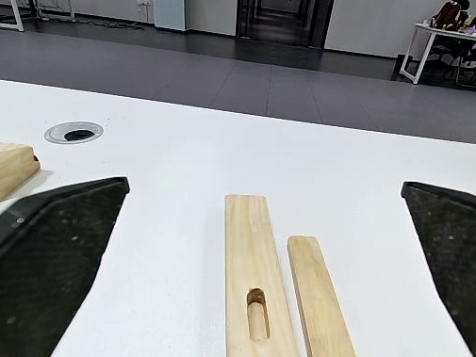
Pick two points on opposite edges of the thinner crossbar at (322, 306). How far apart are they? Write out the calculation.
Real size ≈ 2.6 cm
Edges: (299, 312), (338, 302)
Size in the image = √((338 − 299)² + (312 − 302)²) = 40 px
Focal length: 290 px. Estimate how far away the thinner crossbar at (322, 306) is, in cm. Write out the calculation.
Depth = focal length × real size / size in the image = 290 × 2.6 / 40 = 18.9 cm
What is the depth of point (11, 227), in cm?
5.6
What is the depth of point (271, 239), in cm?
20.5
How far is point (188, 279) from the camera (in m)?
0.191
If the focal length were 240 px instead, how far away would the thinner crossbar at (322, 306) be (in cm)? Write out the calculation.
Depth = focal length × real size / size in the image = 240 × 2.6 / 40 = 15.6 cm
